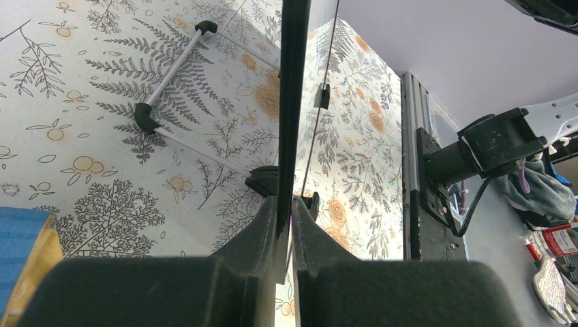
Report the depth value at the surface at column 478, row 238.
Around 53.9 cm
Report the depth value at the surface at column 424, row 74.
Around 70.9 cm
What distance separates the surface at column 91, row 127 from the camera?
Around 20.1 cm
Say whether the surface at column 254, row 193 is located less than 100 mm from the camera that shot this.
No
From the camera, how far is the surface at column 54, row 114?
Around 19.0 cm
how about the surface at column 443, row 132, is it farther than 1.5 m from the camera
No
